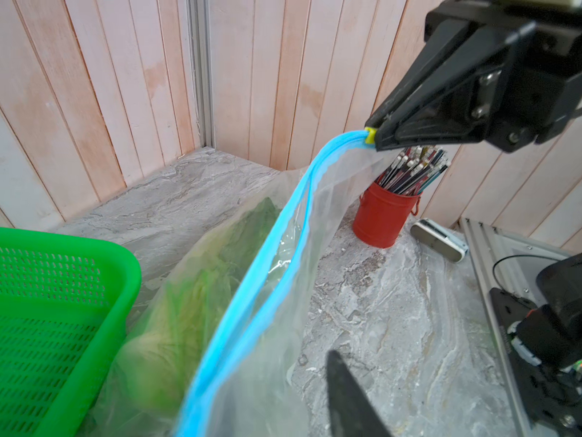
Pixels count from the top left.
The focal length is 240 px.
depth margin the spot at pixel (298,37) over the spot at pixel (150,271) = 7 in.
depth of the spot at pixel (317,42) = 21 in.
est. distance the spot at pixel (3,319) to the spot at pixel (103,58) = 16 in.
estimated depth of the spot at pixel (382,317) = 14 in.
